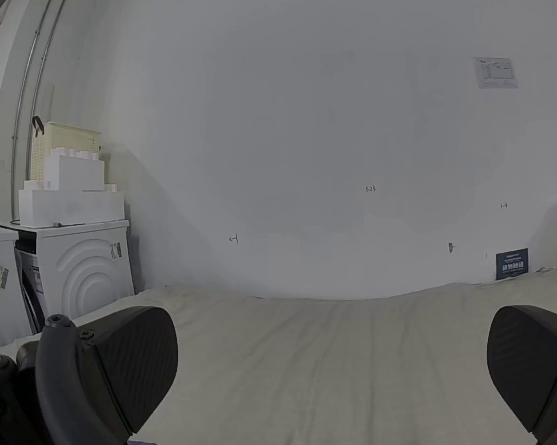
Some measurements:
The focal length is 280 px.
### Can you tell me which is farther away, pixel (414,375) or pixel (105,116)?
Pixel (105,116).

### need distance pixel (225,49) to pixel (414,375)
Roughly 1558 millimetres.

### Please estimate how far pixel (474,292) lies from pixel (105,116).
2223 millimetres or so.

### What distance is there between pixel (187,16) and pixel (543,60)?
Roughly 2019 millimetres in a straight line.

